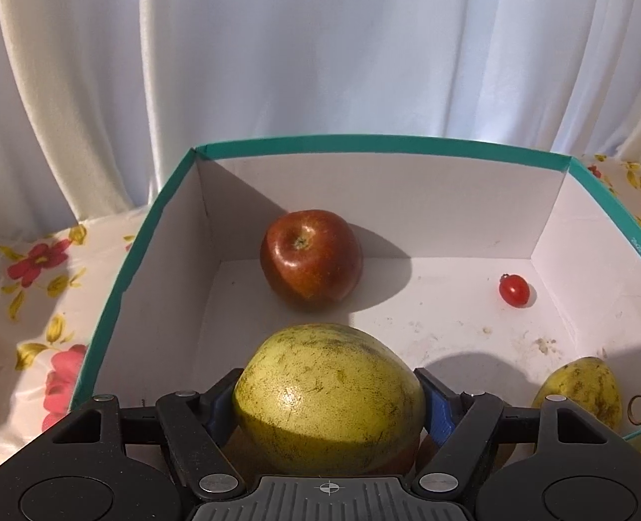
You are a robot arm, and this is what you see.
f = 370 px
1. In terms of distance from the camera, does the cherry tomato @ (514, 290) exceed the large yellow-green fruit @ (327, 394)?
Yes.
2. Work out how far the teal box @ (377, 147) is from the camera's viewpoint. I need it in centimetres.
24
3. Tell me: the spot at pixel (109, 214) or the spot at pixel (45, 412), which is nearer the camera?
spot at pixel (45, 412)
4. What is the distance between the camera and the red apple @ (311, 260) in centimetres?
24
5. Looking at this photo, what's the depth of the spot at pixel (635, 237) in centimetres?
18
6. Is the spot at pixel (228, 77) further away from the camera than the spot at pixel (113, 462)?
Yes.
